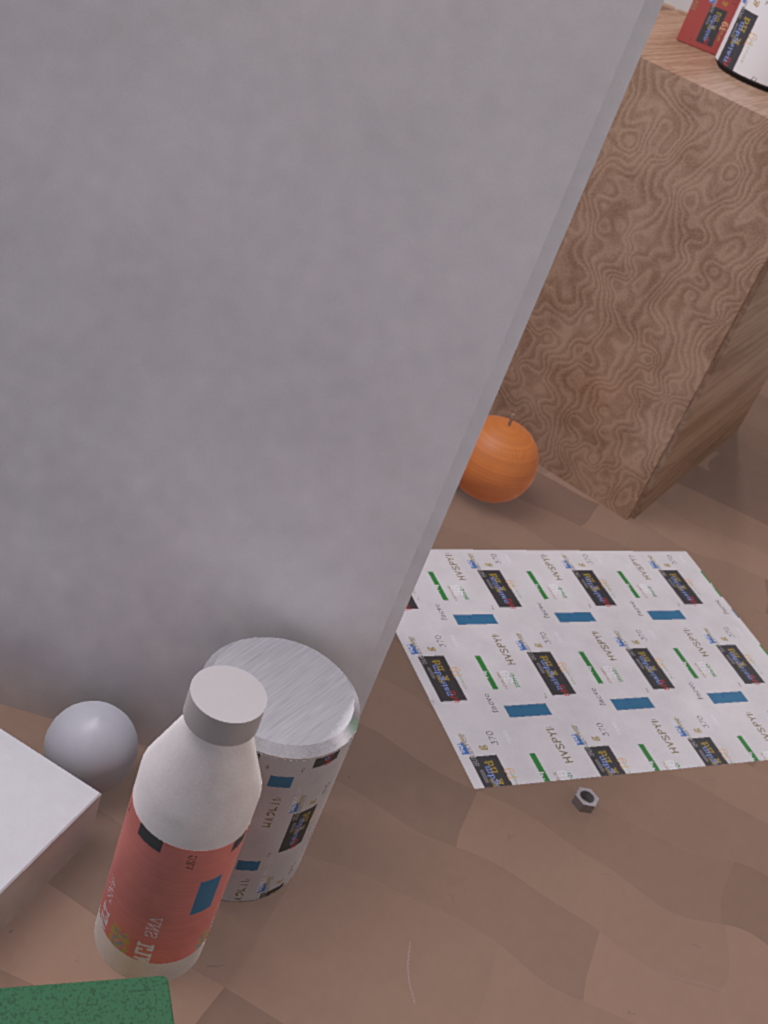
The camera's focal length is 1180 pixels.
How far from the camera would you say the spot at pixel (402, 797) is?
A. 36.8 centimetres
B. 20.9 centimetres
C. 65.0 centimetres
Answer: C.
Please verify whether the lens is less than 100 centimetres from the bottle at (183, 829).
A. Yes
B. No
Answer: A.
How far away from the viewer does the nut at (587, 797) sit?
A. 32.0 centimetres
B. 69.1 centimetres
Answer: B.
